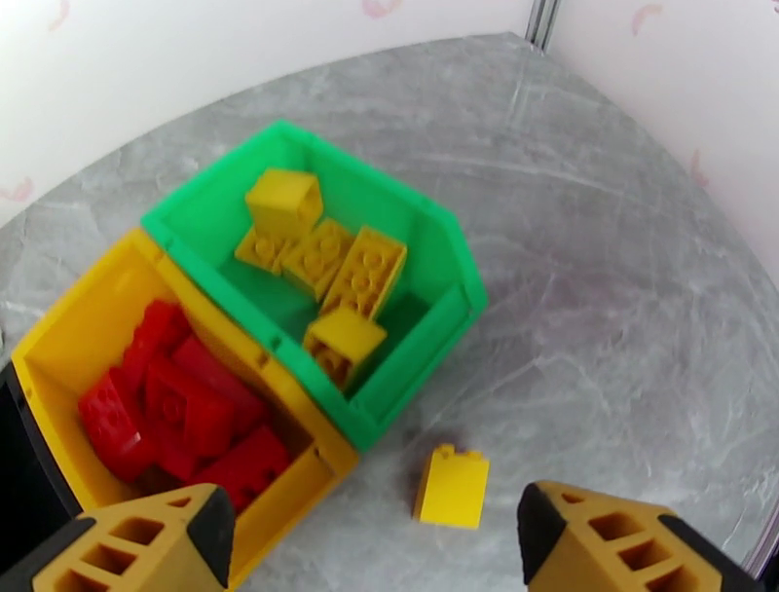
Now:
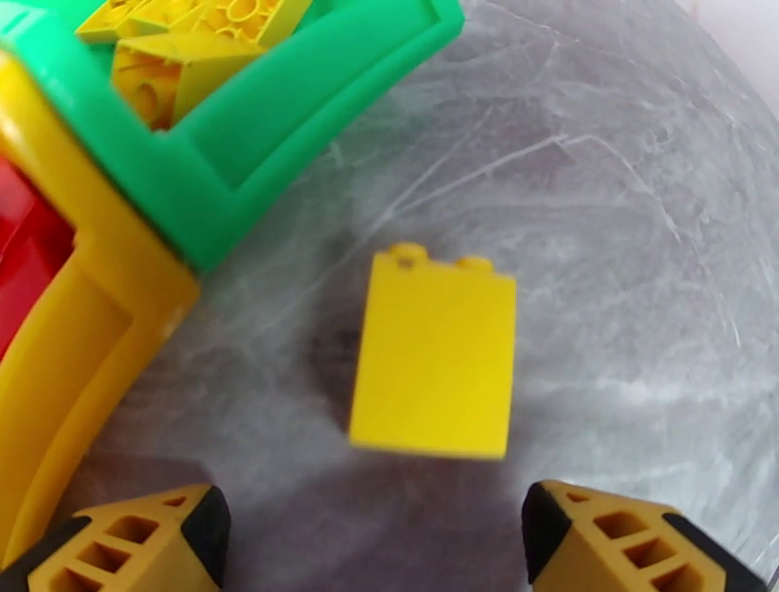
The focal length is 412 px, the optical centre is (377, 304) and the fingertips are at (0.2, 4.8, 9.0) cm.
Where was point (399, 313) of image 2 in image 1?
[440, 475]
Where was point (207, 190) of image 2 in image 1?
[369, 425]
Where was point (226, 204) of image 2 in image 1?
[376, 432]
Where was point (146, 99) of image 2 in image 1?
[327, 365]
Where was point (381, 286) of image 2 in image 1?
[434, 466]
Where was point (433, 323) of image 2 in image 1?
[453, 480]
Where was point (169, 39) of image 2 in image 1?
[333, 325]
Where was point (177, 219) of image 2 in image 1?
[357, 437]
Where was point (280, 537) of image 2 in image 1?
[377, 564]
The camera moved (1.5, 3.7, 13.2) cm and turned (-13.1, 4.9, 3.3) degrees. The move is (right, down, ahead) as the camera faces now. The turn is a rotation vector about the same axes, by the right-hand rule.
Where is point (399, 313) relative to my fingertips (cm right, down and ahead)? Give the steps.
In image 1: (440, 475)
Lens distortion: too large to triangulate
Depth by eye: about 8.1 cm
Right of the camera = (x - centre x) * depth / focal length = (399 - 377) * 8.1 / 412 = 0.4 cm
Down from the camera = (y - centre y) * depth / focal length = (313 - 304) * 8.1 / 412 = 0.2 cm
From the fingertips = (right, down, depth) - fingertips = (0.4, 0.2, 8.1) - (0.2, 4.8, 9.0) = (0.2, -4.6, -0.9) cm
Is that point where the fingertips would close? no
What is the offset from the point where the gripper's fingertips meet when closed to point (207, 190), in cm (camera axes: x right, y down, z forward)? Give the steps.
In image 1: (369, 425)
Lens distortion: too large to triangulate
Depth by eye: about 7.4 cm
Right of the camera: about -3.4 cm
Down from the camera: about -2.3 cm
From the fingertips = (right, down, depth) - fingertips = (-3.4, -2.3, 7.4) - (0.2, 4.8, 9.0) = (-3.6, -7.1, -1.6) cm
Is that point where the fingertips would close? no
